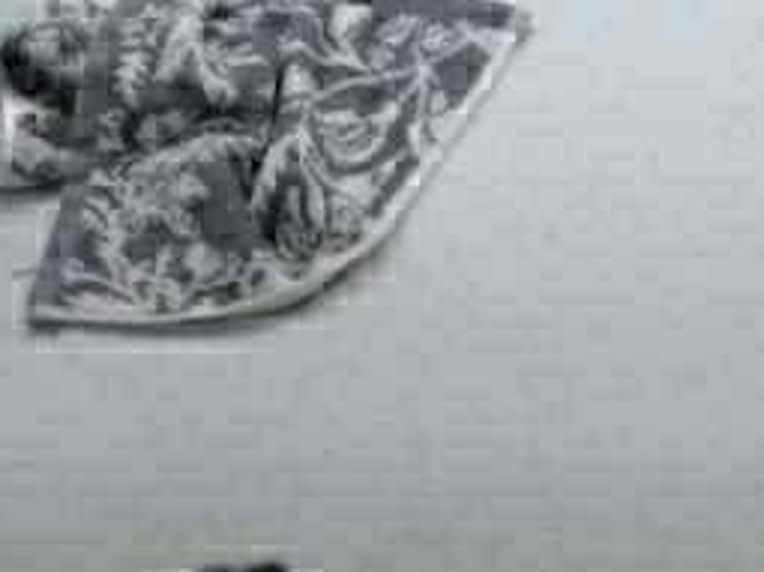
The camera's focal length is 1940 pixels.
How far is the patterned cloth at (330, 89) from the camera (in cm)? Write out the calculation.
True span: about 20.7 cm
Endpoints: (62, 196), (522, 14)
Apparent span = sqrt((522 - 62)^2 + (196 - 14)^2) = 495 px
Distance from the camera = focal length * true span / apparent span = 1940 * 20.7 / 495 = 81.1 cm
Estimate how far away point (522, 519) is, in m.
0.655
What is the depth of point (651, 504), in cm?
64.9
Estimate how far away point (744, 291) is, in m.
0.700
